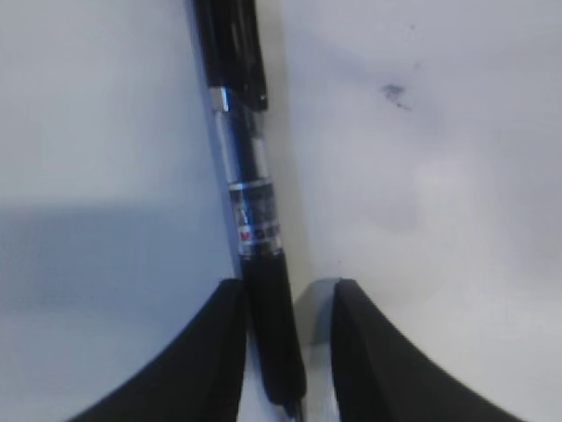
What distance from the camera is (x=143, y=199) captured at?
10.8 centimetres

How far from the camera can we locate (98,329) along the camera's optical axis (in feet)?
0.370

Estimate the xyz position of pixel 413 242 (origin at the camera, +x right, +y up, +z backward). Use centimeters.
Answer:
(3.3, -0.8, -11.5)

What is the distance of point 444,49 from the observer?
4.23 inches

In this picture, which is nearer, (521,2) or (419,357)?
(419,357)

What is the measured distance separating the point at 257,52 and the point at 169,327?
69mm

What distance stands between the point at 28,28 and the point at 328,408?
0.116 m

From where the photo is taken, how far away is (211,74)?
0.099m

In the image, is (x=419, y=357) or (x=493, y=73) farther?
(x=493, y=73)

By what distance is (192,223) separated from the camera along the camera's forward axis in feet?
0.360

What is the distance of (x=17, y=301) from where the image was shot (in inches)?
4.33

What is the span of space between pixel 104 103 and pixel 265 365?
7.1cm

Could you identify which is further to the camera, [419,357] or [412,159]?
[412,159]

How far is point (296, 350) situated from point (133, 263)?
4.4cm

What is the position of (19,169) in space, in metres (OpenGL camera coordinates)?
(-0.060, 0.010, -0.105)

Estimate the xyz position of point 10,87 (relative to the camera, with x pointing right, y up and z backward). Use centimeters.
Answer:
(-6.0, 2.8, -10.2)

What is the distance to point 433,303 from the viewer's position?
0.387 feet

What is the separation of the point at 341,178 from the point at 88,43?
0.066 metres

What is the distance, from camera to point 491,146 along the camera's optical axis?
4.41 inches

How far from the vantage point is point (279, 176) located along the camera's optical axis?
0.359 feet

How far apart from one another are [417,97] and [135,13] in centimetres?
6.8
